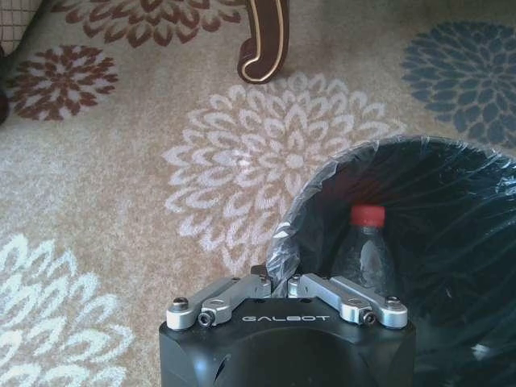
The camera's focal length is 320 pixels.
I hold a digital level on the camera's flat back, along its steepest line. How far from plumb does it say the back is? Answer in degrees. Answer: 62
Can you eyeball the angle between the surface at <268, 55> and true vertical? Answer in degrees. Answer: 0
